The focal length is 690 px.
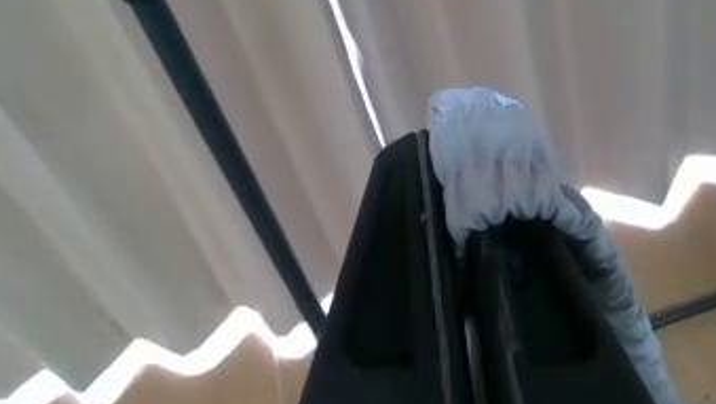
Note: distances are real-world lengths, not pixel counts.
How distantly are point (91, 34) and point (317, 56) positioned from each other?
248 millimetres

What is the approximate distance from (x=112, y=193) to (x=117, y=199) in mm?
13

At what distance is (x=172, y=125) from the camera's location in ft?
2.76

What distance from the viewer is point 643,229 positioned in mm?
1093

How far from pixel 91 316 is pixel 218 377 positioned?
22.6cm

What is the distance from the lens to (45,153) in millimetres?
869

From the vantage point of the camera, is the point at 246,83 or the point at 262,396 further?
the point at 262,396

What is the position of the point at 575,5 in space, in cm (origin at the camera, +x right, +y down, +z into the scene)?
(27.2, -24.7, 84.0)

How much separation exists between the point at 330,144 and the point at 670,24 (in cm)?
46.9

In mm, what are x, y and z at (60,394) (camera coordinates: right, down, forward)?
(-510, 329, 1203)

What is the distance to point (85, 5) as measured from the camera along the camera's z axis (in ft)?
2.36

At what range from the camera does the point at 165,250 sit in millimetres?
1038

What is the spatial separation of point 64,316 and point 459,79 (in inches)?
28.23

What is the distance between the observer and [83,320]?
1125 mm

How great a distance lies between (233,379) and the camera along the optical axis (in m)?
1.13

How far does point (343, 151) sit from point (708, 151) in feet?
1.97

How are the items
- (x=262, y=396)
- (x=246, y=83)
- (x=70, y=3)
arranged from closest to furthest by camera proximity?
(x=70, y=3)
(x=246, y=83)
(x=262, y=396)

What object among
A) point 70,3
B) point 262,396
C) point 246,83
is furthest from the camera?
point 262,396

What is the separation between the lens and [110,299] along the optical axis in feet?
3.61

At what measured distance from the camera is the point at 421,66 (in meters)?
0.86

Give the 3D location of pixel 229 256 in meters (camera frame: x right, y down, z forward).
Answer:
(-0.189, 0.079, 1.019)

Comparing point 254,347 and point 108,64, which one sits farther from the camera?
point 254,347

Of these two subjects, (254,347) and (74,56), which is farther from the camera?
(254,347)
